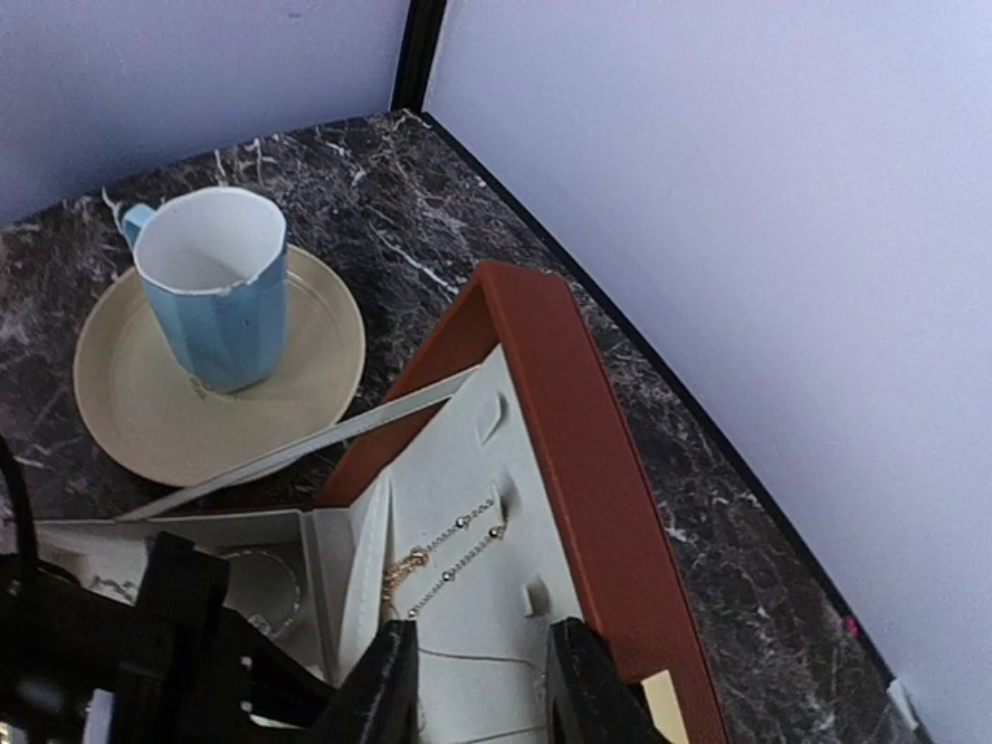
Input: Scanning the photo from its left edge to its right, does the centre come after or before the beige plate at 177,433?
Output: after
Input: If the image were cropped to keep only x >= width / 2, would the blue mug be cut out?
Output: yes
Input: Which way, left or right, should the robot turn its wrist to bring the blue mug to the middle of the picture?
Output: left
